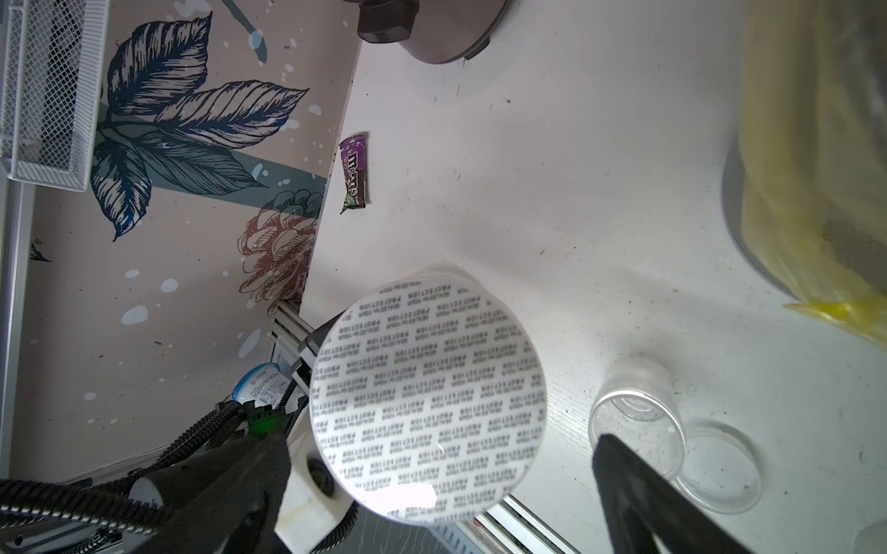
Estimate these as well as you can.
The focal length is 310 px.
TCP to the silver printed lid at [429, 379] along tool axis (centimetres) = 1.9
the yellow bag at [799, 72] alignment move from the gripper's centerline (centimetres) = 10.7 right and 9.7 up
the silver printed lid at [429, 379] side-to-side offset from the fingertips (centimetres) = 0.5 left
the yellow bag forward distance from tips along the gripper's axis (centimetres) = 4.7
